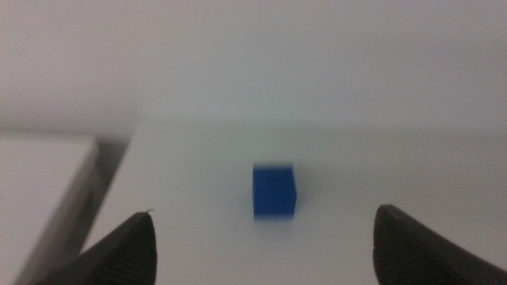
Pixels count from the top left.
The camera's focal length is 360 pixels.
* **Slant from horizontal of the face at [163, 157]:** 0 degrees
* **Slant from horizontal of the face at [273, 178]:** 5 degrees
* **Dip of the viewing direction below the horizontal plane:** 44 degrees
